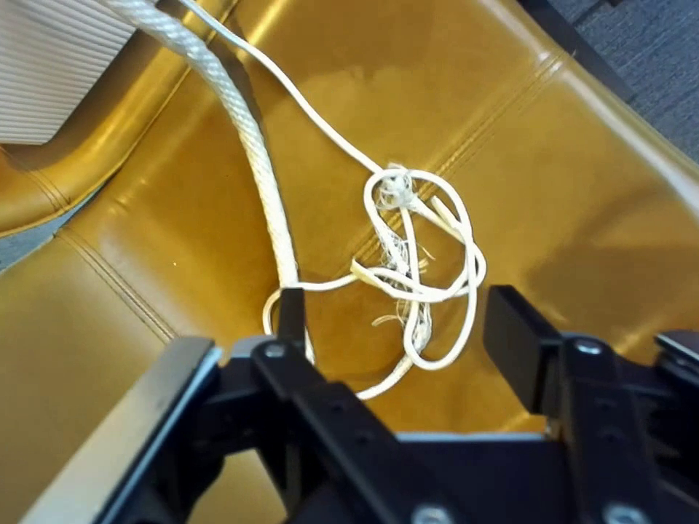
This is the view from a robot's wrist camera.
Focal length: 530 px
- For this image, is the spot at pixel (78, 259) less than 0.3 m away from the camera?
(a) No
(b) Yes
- (a)
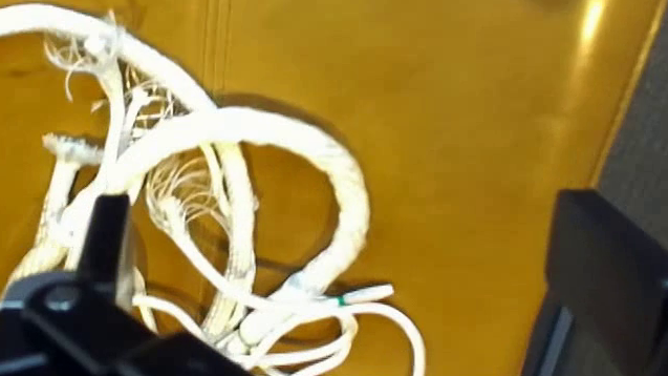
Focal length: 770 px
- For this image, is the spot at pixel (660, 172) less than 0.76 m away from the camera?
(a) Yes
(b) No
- (b)
